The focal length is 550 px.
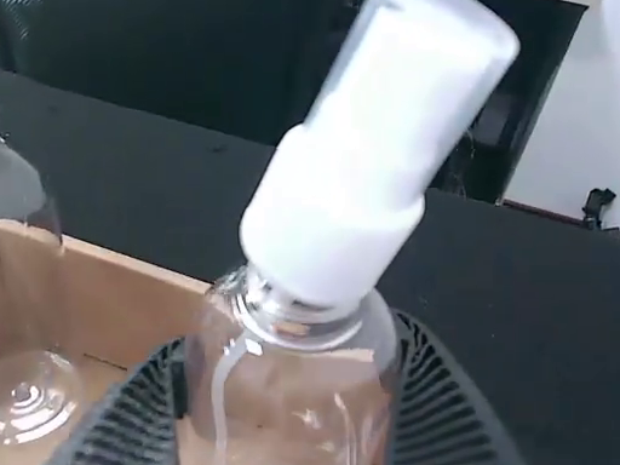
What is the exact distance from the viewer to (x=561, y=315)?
246mm

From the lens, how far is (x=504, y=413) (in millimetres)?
204

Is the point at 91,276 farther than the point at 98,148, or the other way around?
the point at 98,148

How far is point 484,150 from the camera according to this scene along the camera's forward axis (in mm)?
1384

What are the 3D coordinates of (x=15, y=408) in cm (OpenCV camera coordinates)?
(-9.1, 5.4, 17.0)

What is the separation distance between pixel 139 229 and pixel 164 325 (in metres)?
0.09

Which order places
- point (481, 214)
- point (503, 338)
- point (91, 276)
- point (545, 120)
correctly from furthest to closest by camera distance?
point (545, 120)
point (481, 214)
point (503, 338)
point (91, 276)

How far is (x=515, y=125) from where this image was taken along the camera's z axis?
1393mm

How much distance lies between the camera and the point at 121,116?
1.061 feet

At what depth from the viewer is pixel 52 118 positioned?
31.3 cm

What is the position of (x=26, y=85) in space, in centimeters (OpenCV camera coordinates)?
(-17.2, -8.9, 33.7)

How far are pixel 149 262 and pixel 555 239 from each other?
0.668 ft

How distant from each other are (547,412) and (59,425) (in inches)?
6.77

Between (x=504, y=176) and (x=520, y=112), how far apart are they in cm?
18.1

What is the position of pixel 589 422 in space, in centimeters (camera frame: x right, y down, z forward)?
(10.5, 7.1, 20.6)

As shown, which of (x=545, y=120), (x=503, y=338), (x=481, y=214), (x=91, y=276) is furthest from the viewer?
(x=545, y=120)

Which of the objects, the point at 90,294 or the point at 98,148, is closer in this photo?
the point at 90,294

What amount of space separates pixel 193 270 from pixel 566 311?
16.8 cm

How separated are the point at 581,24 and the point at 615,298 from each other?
119.2 cm

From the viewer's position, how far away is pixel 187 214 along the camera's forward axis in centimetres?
26.6

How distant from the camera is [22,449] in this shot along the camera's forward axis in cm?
16.7

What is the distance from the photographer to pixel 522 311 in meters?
0.24
